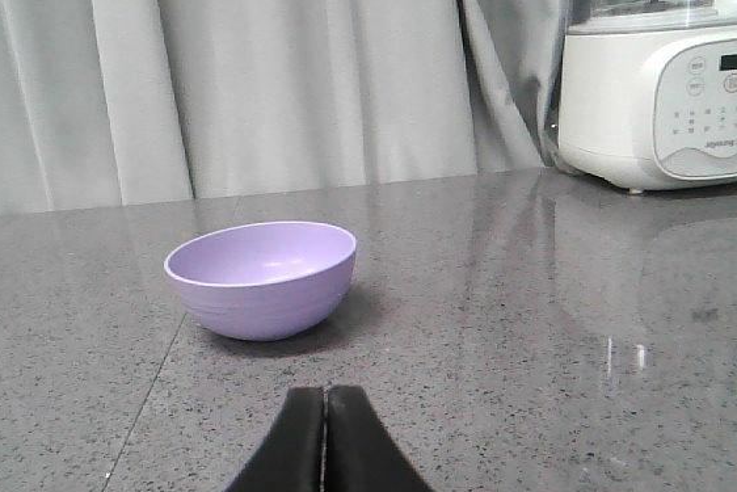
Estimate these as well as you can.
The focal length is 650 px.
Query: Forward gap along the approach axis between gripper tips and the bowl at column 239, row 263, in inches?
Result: 14.8 inches
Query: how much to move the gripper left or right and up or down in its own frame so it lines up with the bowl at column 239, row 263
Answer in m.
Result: 0.063 meters left / 0.105 meters down
